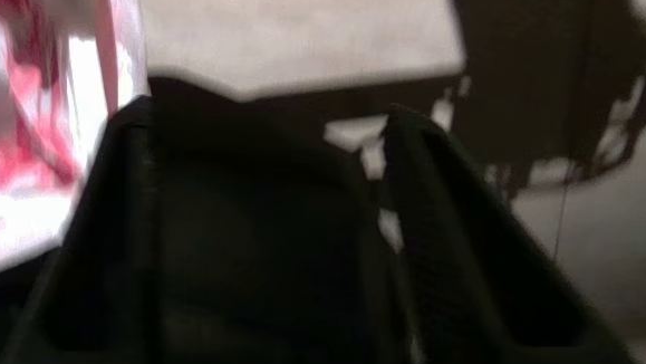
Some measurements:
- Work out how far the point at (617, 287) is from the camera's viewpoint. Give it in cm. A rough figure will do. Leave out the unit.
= 89
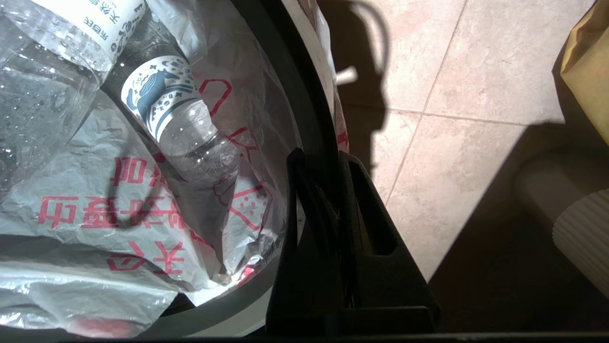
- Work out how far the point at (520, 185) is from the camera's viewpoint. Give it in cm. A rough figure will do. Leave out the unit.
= 50
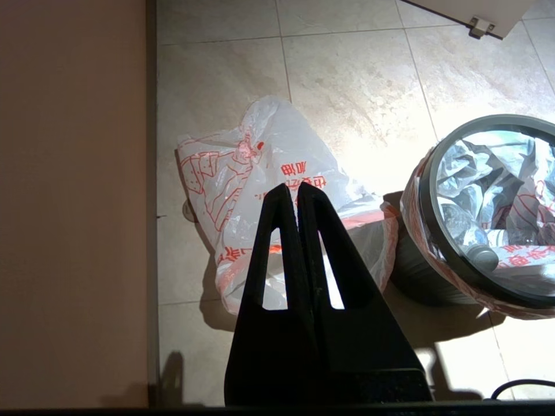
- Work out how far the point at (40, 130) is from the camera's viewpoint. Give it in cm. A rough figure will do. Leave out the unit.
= 27
